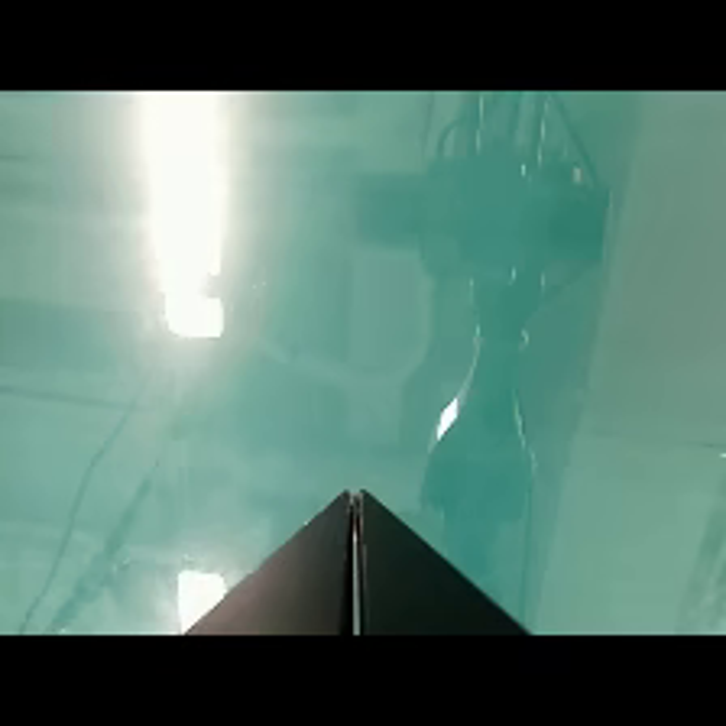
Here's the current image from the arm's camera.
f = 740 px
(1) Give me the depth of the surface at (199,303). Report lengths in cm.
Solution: Roughly 27.4 centimeters.
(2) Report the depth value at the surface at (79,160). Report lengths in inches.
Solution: Roughly 10.1 inches.
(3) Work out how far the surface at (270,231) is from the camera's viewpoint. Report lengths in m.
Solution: Roughly 0.259 meters.
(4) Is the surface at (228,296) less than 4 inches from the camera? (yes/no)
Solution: No.
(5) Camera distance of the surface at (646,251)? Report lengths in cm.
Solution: Roughly 23.8 centimeters.
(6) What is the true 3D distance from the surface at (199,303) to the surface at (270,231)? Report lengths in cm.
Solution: Roughly 3.9 centimeters.
